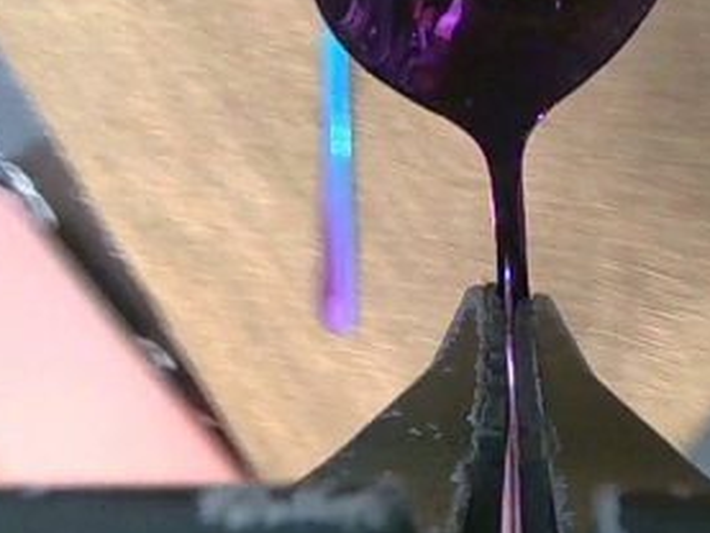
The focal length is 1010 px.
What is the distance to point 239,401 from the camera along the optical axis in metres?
0.36

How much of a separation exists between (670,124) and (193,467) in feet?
0.89

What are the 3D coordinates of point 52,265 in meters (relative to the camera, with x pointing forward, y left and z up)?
(0.386, 0.107, 0.001)

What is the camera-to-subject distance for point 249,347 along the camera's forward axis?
1.070ft

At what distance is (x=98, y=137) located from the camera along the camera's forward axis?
1.026 feet

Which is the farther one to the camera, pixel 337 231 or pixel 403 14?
pixel 337 231

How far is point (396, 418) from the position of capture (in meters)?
0.10

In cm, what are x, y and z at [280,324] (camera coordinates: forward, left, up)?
(30.2, 2.1, -1.6)

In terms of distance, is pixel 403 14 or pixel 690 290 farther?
pixel 690 290

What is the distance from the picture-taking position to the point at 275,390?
332mm

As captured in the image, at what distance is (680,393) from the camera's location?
0.621 feet

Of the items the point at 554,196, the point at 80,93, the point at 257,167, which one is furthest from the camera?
the point at 80,93

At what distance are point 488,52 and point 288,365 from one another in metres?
0.21

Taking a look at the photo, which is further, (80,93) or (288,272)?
(80,93)

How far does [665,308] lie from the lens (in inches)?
7.09

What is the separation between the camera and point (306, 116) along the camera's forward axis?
23.2cm

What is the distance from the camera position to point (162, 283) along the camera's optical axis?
343mm

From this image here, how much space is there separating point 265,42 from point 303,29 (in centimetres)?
1.5

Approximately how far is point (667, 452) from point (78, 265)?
330 millimetres

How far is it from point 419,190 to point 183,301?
14.2cm

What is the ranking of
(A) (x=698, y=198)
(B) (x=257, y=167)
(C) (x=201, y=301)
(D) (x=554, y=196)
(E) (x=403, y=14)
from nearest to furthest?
(E) (x=403, y=14) < (A) (x=698, y=198) < (D) (x=554, y=196) < (B) (x=257, y=167) < (C) (x=201, y=301)

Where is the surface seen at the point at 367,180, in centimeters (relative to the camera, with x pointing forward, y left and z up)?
(22.9, -0.3, 2.0)

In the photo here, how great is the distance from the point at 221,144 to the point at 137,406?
0.494 feet
